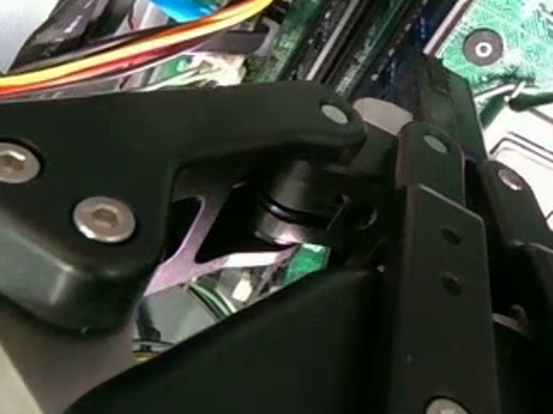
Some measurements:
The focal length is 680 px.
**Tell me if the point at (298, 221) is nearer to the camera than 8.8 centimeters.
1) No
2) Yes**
1

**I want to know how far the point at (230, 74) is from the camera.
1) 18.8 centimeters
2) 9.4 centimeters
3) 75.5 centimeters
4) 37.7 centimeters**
1

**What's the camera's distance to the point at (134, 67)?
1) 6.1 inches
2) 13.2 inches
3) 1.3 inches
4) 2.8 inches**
1

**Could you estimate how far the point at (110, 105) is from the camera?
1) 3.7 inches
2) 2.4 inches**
1

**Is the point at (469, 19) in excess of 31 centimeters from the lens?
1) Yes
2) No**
2

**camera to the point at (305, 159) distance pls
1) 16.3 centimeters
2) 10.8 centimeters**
2

